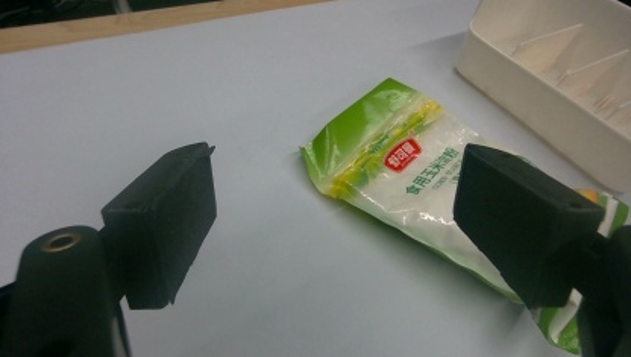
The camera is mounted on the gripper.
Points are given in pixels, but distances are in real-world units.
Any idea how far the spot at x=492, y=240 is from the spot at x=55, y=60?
About 14.1 inches
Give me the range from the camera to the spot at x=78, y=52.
About 11.7 inches
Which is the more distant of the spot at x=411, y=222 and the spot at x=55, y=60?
The spot at x=55, y=60
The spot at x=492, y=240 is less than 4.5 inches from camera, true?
Yep
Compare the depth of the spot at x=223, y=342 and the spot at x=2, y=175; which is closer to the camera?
The spot at x=223, y=342
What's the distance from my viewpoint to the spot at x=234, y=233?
About 8.4 inches
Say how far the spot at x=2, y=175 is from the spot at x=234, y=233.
About 6.0 inches
